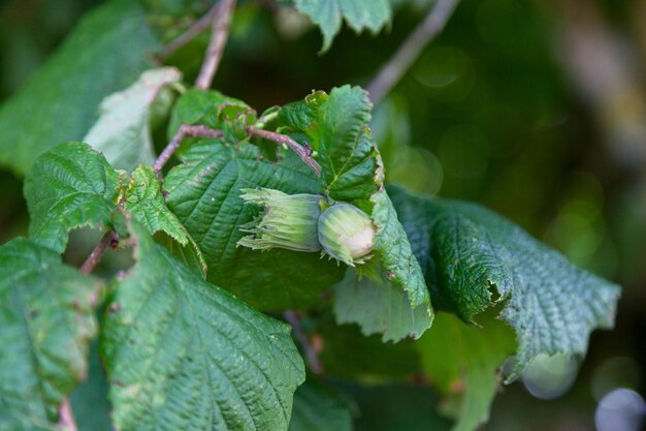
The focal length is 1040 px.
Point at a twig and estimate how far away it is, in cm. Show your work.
Position in the image: (290, 144)
Opposite edges: (250, 126), (320, 165)
Apparent span = √((320 − 250)² + (165 − 126)²) = 80 px
Actual span ≈ 2.8 cm
Depth = focal length × actual span / apparent span = 1040 × 2.8 / 80 = 36.4 cm
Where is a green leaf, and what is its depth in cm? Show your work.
Position in the image: (363, 191)
Opposite edges: (322, 94), (402, 336)
Apparent span = √((402 − 322)² + (336 − 94)²) = 255 px
Actual span ≈ 8.4 cm
Depth = focal length × actual span / apparent span = 1040 × 8.4 / 255 = 34.3 cm
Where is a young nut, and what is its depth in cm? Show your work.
Position in the image: (282, 220)
Opposite edges: (241, 225), (316, 223)
Apparent span = √((316 − 241)² + (225 − 223)²) = 75 px
Actual span ≈ 2.5 cm
Depth = focal length × actual span / apparent span = 1040 × 2.5 / 75 = 34.7 cm
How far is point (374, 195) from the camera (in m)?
0.340
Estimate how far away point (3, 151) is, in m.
0.527
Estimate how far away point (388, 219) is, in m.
0.339
